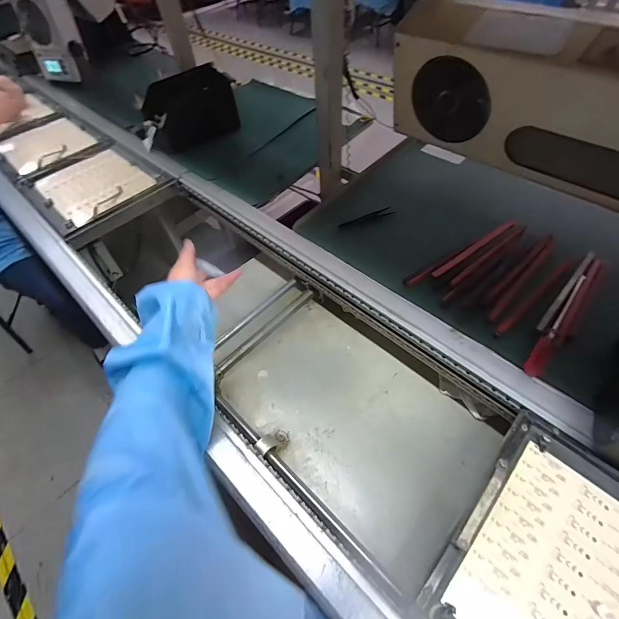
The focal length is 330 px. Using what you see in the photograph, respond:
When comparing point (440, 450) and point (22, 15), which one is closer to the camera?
point (440, 450)

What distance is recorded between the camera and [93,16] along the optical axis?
3.543 ft

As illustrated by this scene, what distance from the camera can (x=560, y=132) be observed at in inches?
15.54

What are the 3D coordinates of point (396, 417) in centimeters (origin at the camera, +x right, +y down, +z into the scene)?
(14.0, 17.5, 53.3)

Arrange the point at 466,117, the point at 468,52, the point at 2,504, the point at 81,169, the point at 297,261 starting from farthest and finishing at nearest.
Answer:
the point at 2,504 → the point at 81,169 → the point at 297,261 → the point at 466,117 → the point at 468,52

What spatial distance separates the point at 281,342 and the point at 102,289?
337 mm

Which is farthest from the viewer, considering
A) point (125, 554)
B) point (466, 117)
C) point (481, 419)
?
point (481, 419)

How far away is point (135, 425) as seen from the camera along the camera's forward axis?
309 millimetres

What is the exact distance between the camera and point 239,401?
22.22 inches

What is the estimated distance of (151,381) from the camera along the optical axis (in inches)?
13.58

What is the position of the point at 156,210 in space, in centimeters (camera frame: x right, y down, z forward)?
(-56.5, -36.6, 121.5)

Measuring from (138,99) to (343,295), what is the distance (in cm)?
81.6

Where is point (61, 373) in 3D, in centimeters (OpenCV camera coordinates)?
(-103.9, 26.8, 137.6)

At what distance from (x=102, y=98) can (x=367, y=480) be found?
132.3 cm

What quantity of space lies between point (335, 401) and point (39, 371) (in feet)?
4.62

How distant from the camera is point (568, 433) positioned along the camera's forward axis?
0.40 meters

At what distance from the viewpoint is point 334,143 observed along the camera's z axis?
71.4cm

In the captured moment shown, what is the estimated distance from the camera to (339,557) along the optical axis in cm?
34.6

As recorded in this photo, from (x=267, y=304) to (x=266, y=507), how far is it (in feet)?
1.19

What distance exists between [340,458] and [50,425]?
135.4cm

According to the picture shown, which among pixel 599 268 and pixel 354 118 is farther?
pixel 354 118

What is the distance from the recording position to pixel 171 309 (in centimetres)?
38.8

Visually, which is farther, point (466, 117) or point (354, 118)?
point (354, 118)
